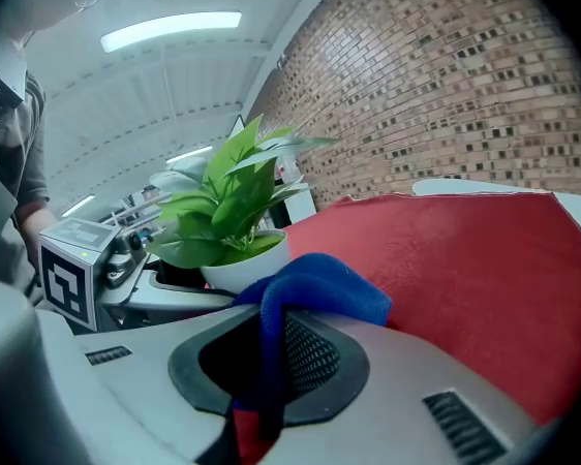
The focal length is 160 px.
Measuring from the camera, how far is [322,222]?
0.495 metres

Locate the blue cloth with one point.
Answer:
[322, 283]

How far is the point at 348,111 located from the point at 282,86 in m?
1.224

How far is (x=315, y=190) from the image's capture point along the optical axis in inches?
91.17

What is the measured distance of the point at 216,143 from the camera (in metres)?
4.607

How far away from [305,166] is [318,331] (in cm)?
241.5

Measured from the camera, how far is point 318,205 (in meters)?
2.404

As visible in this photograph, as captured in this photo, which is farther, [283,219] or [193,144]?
[193,144]

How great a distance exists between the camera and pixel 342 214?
497 millimetres

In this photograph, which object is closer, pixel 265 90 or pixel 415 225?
pixel 415 225

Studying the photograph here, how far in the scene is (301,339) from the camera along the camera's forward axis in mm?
93

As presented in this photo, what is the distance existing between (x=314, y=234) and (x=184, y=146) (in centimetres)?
547.2

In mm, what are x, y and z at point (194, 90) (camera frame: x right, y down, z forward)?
(-1732, -2700, 1981)

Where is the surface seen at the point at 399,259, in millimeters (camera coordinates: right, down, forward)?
(162, 41, 212)

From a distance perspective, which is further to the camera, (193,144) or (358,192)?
(193,144)

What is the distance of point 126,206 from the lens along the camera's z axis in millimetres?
3688

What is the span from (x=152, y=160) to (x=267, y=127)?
163.34 inches

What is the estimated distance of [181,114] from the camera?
8.020 ft
